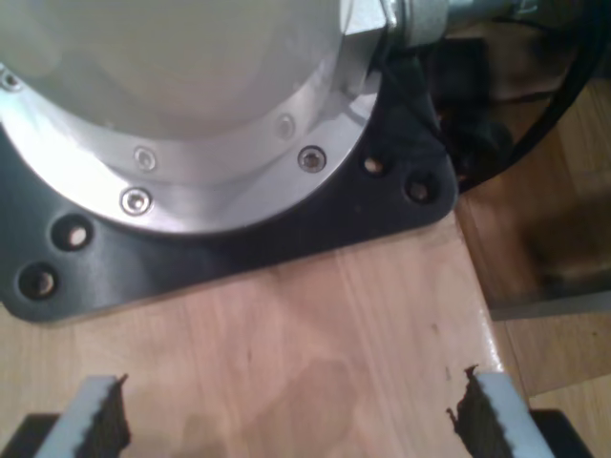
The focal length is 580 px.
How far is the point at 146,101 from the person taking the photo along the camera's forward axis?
9.3 centimetres

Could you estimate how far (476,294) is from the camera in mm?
188

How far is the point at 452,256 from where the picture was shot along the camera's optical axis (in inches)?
7.49

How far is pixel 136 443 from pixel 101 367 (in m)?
0.025

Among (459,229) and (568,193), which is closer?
(459,229)

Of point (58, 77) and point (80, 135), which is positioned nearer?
point (58, 77)

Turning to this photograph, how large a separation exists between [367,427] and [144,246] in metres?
0.087

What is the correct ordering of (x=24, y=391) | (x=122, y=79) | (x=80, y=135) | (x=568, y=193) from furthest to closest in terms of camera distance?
1. (x=568, y=193)
2. (x=24, y=391)
3. (x=80, y=135)
4. (x=122, y=79)

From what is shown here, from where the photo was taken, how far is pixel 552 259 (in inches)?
38.06

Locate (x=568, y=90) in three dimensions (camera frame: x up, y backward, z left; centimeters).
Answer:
(6.9, -28.1, -12.5)

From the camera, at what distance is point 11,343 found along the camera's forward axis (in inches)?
6.97

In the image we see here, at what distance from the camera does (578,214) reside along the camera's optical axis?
3.213 ft

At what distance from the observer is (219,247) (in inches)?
6.60

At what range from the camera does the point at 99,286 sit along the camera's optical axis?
0.582 ft

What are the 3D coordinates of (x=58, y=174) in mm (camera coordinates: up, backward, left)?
(17, -169, 71)

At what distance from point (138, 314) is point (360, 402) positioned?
2.91 inches

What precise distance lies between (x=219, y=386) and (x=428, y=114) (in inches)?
4.31

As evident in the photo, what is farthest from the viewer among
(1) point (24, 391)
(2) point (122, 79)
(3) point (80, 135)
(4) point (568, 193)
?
(4) point (568, 193)

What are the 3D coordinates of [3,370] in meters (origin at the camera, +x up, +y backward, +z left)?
(-0.041, -0.176, 0.091)

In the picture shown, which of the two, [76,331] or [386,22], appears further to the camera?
[76,331]

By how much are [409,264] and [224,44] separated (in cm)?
12.3

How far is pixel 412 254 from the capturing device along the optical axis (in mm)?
190

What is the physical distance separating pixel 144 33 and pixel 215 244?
0.098m
